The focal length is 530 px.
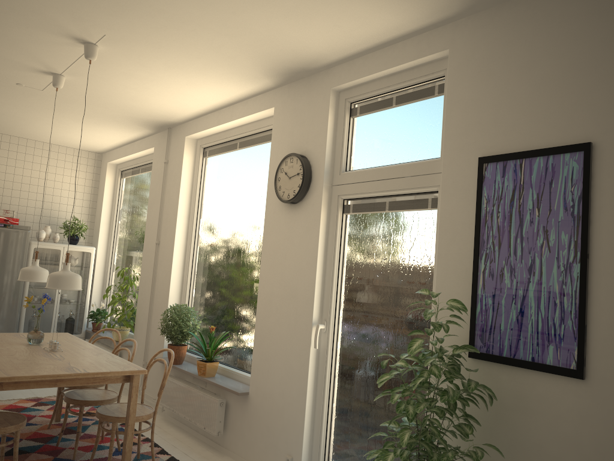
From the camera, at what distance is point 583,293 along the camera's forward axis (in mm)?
2223

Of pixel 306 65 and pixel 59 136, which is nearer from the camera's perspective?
pixel 306 65

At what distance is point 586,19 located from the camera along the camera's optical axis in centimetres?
238

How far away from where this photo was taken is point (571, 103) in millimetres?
2381

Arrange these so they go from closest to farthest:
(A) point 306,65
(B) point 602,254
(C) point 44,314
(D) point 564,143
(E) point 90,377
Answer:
(B) point 602,254 → (D) point 564,143 → (E) point 90,377 → (A) point 306,65 → (C) point 44,314

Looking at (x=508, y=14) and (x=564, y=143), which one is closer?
(x=564, y=143)

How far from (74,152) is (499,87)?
6119 millimetres

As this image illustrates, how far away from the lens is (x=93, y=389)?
4.17 m

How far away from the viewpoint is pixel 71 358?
11.7 feet

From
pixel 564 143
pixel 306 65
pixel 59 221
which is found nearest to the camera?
pixel 564 143

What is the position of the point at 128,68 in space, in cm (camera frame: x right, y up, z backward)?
(-136, 121, -406)

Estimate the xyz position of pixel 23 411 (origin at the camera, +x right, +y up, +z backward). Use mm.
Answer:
(-2575, -1678, -4832)

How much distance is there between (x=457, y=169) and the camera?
2810 millimetres

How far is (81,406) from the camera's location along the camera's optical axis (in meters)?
3.83

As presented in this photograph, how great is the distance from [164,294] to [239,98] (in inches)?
84.2

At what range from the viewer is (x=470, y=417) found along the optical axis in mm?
2365

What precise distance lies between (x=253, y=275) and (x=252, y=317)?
349mm

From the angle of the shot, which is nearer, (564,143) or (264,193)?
(564,143)

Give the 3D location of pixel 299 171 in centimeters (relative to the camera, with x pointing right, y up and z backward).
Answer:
(-5, 39, -376)

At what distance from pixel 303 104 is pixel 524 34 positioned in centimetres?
172

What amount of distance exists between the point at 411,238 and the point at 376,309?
50cm

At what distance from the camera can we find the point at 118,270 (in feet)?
22.7

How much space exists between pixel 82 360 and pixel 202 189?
226 cm
